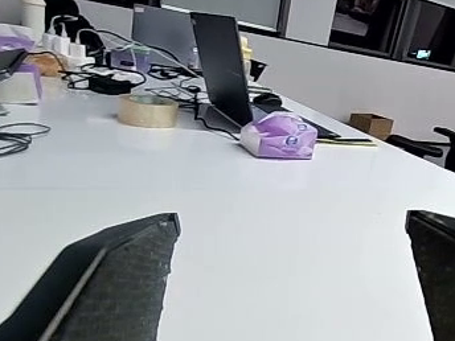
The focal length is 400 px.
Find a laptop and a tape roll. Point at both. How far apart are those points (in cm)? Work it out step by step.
Laptop: pixel (216, 32), depth ≈ 87.9 cm
Tape roll: pixel (151, 111), depth ≈ 75.9 cm
Offset across the image ≈ 22.5 cm
Depth offset = 87.9 - 75.9 = 12.0 cm
Total distance = sqrt(offset across the image^2 + depth offset^2) = sqrt(22.5^2 + 12.0^2) = 25.5 cm
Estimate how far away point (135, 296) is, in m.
0.078
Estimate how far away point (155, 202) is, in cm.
46.6
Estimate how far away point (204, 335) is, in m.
0.281
